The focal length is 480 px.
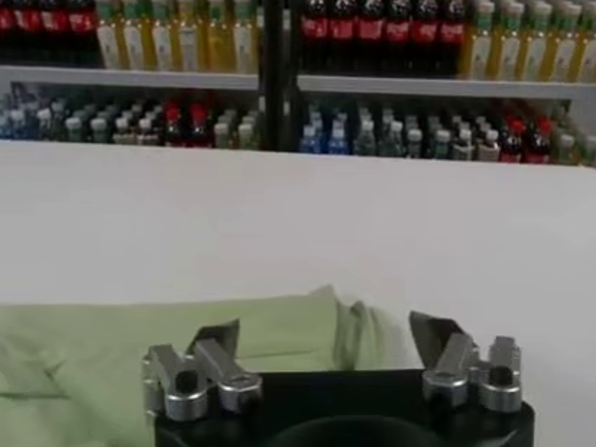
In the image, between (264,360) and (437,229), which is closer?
(264,360)

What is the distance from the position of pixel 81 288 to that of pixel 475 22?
3.878 feet

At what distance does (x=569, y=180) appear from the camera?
1.922 ft

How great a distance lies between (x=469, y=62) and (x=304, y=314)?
111.6cm

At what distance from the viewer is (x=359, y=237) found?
46.9cm

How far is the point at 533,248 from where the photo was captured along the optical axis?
0.456 meters

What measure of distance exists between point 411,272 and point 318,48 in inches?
39.33

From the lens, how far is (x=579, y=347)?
34.4 cm

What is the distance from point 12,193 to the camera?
1.776ft

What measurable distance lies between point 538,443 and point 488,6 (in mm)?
1189

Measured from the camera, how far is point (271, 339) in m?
0.343

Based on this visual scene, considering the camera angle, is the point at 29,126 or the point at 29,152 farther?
the point at 29,126

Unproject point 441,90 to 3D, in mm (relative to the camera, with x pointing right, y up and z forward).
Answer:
(386, 356, 1267)

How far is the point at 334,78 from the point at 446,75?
0.305m

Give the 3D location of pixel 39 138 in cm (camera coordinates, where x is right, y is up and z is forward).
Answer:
(-75.3, 24.9, 142.3)

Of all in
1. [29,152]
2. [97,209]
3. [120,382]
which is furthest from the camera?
[29,152]

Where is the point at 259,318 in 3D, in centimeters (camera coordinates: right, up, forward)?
(-2.9, -7.2, 36.2)

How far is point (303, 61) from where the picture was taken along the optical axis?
1.287 meters

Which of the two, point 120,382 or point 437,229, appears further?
point 437,229

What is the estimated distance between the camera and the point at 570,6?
1.187 m

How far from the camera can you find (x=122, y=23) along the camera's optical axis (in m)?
1.288

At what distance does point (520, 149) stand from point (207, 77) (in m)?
0.891

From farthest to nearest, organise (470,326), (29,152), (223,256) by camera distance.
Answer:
(29,152) → (223,256) → (470,326)
